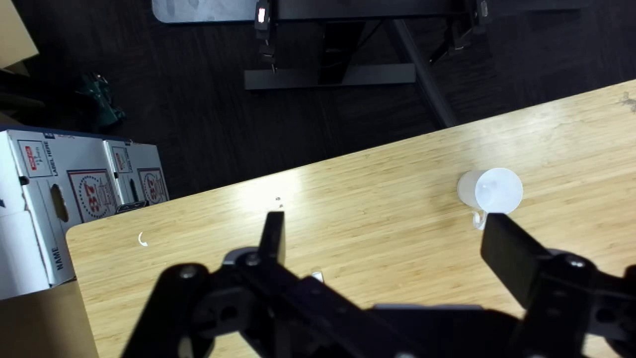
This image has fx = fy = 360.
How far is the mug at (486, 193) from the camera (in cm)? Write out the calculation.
Actual size ~ 9.0 cm
Edge pixels: (466, 205), (517, 175)
Apparent size = sqrt((517 - 466)**2 + (205 - 175)**2) = 59 px
Depth = focal length * actual size / apparent size = 360 * 9.0 / 59 = 54.9 cm
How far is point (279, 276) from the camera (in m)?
0.105
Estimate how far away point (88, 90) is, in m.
1.373
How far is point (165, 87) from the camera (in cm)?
141.0
